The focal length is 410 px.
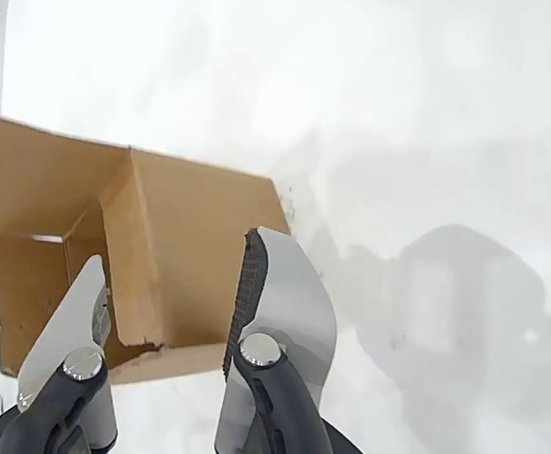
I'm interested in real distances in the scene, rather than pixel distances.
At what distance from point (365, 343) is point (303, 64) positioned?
0.127 metres

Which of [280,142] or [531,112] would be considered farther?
[280,142]

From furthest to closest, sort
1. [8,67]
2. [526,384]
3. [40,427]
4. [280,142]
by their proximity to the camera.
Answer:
[8,67] → [280,142] → [526,384] → [40,427]

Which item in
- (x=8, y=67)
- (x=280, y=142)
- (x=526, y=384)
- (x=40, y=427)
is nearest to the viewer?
(x=40, y=427)

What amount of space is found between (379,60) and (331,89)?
2.3 centimetres

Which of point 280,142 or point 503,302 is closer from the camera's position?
point 503,302

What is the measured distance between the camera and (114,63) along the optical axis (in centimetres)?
31.9

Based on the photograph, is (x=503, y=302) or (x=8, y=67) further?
(x=8, y=67)

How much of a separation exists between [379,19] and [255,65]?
2.64 inches

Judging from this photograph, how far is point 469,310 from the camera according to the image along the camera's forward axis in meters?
0.145

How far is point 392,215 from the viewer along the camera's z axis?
16.4 centimetres

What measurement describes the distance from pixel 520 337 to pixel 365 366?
2.19 inches

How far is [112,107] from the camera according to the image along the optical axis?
319 millimetres

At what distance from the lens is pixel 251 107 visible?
21.6 centimetres

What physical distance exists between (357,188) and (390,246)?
0.027 meters

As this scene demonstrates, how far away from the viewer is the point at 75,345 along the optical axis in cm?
8.4

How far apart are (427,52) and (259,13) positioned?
9.6 cm

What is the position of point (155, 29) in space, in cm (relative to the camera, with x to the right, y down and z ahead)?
(-8.6, -14.1, 28.0)

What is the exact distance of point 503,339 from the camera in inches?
5.44

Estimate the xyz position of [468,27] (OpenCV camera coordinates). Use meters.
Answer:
(0.063, -0.066, 0.150)

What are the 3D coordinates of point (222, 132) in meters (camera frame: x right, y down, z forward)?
(-0.032, -0.053, 0.230)

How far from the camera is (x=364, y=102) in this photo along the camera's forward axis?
17.4 centimetres

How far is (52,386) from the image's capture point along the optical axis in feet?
0.236
